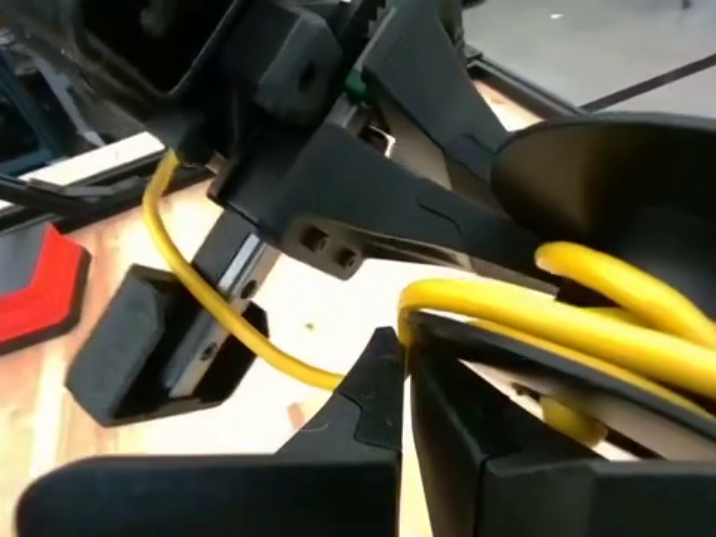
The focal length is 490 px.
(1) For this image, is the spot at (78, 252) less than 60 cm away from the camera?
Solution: yes
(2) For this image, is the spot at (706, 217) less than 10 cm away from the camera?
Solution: yes
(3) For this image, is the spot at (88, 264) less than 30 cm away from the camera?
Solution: no
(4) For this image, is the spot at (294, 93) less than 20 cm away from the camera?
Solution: yes
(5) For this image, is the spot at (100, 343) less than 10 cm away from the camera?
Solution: no
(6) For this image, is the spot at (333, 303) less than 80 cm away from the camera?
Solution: yes
